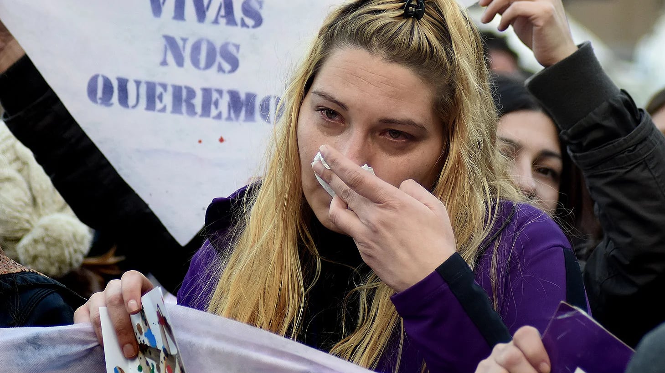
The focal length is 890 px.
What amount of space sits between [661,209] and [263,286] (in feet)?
3.33

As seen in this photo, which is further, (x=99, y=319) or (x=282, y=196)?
(x=282, y=196)

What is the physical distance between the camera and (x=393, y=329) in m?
1.80

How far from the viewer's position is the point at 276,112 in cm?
216

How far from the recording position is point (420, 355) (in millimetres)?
1741

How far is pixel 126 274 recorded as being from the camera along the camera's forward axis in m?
1.70

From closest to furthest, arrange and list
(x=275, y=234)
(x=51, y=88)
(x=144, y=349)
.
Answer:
1. (x=144, y=349)
2. (x=275, y=234)
3. (x=51, y=88)

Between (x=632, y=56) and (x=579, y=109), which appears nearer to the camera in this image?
(x=579, y=109)

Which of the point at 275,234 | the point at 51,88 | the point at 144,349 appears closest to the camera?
the point at 144,349

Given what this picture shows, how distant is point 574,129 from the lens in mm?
2226

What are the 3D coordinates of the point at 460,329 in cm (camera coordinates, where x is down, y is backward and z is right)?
(24, -149, 21)

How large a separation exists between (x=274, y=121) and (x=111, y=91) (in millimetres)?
713

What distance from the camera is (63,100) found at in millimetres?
2563

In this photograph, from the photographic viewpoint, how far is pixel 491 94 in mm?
2125

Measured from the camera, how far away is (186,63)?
8.77 feet

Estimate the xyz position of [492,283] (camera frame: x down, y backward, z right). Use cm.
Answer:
(19, -173, 31)

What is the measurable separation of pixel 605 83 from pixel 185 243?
1.23m

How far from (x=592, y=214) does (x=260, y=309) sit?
142cm

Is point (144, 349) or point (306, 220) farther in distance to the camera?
point (306, 220)

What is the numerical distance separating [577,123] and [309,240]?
748 millimetres

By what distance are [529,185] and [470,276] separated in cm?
116

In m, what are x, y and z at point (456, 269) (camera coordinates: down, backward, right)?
(0.14, -1.50, 0.21)

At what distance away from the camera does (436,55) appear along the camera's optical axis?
1.91 meters
